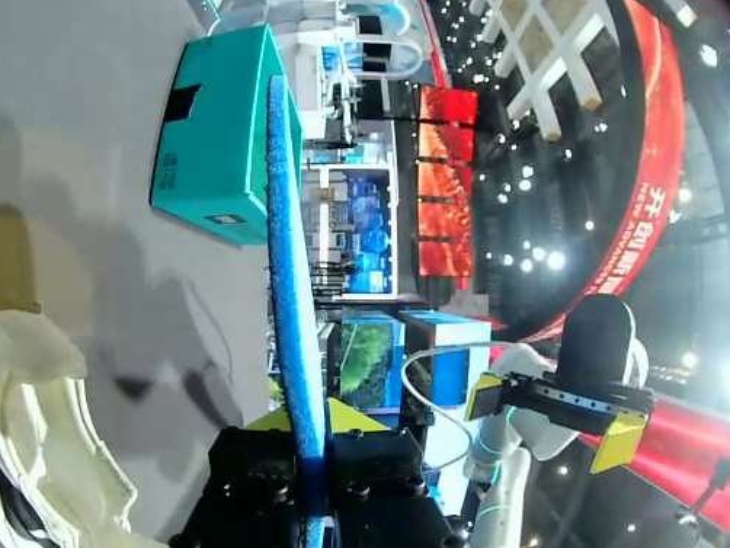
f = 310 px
Guess how far the spot at pixel (431, 231) is from the lens. Answer: around 6.48 metres
I need the actual distance from the spot at pixel (105, 102) to the spot at pixel (532, 512), not the on-screen one. Answer: around 6.67 metres
how far away is the spot at pixel (532, 512) from the camera in this shot Answer: around 3.72 metres
What's the range from the camera to the spot at pixel (354, 192)? Answer: around 6.34 metres
How much distance separates the camera from the spot at pixel (105, 102)? Answer: around 0.20 metres
How far away from the viewer does the spot at pixel (499, 194) sit? Answer: around 6.22 metres
In this image, which is closer: the spot at pixel (428, 288) or the spot at pixel (342, 480)? Answer: the spot at pixel (342, 480)
What is the true 3D distance from the spot at pixel (354, 192) to the spot at pixel (499, 194)? Answer: around 3.22 metres
